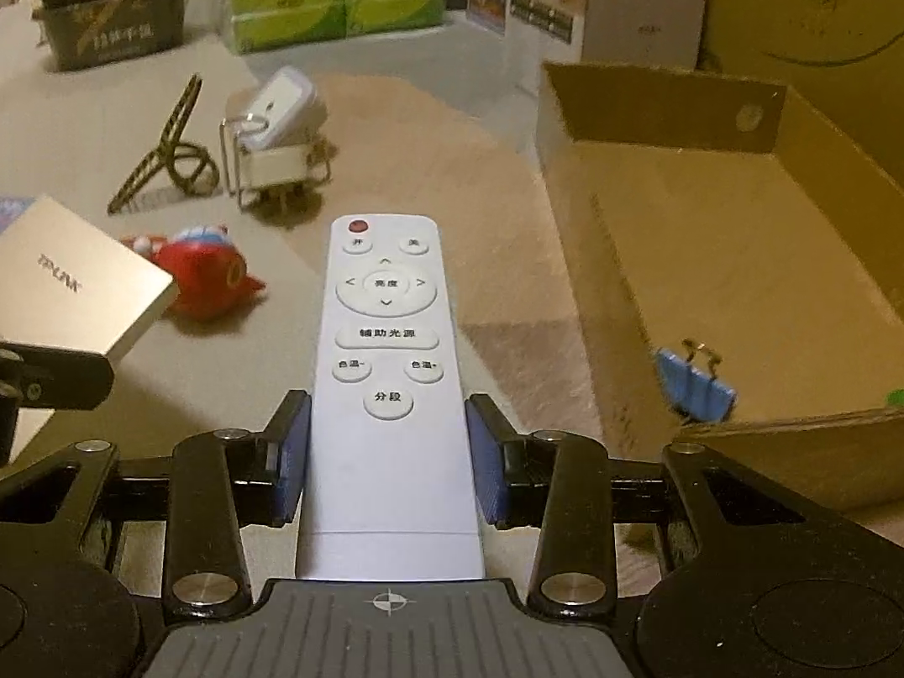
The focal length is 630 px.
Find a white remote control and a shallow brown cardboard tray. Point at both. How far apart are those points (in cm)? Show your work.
White remote control: at (387, 504), depth ≈ 11.1 cm
Shallow brown cardboard tray: at (714, 212), depth ≈ 37.4 cm
Difference in the image plane ≈ 22.9 cm
Depth difference = 37.4 - 11.1 = 26.3 cm
Straight-line distance = √(difference in the image plane² + depth difference²) = √(22.9² + 26.3²) = 34.9 cm
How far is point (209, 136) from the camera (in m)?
0.489
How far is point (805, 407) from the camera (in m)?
0.240
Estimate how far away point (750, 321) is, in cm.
28.9
